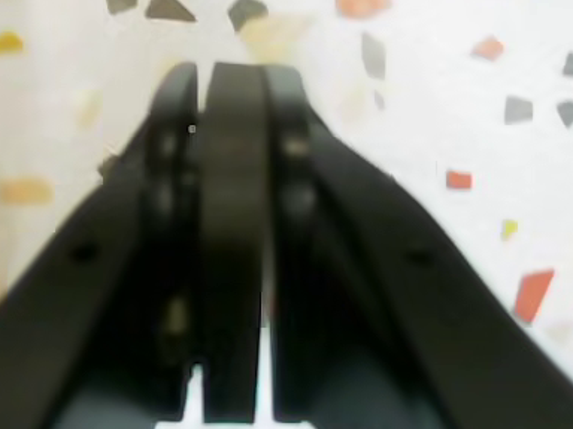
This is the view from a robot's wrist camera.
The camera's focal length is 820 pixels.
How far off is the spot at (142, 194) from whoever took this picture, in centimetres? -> ~9.3 cm.
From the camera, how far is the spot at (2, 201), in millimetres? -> ~158 mm.
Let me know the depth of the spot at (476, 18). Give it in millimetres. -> ~189 mm.
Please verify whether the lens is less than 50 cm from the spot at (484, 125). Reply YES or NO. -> YES.
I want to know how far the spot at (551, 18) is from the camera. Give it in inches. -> ~7.7 in.
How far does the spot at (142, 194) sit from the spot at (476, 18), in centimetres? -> ~12.1 cm.
